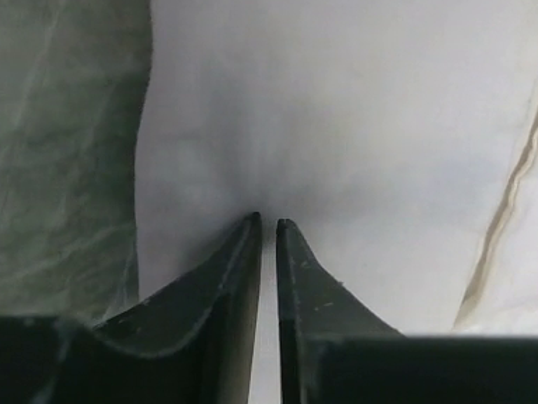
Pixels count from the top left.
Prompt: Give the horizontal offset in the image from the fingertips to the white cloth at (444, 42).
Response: My estimate is 4.9 cm to the right.

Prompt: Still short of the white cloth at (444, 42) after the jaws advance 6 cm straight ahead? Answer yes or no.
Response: No.

